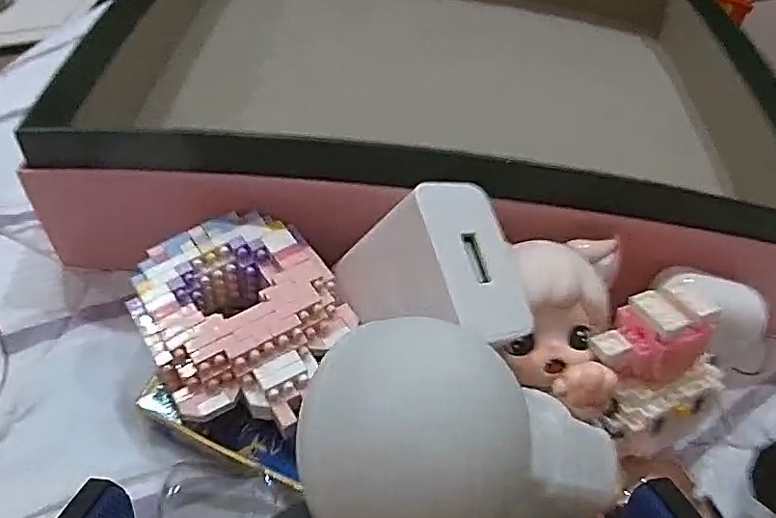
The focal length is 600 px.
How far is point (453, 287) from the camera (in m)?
0.130
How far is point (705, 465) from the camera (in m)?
0.167
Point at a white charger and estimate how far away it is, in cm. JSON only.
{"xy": [447, 267], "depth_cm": 13.2}
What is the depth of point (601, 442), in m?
0.119
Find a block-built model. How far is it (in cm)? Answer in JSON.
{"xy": [235, 325], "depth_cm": 14.2}
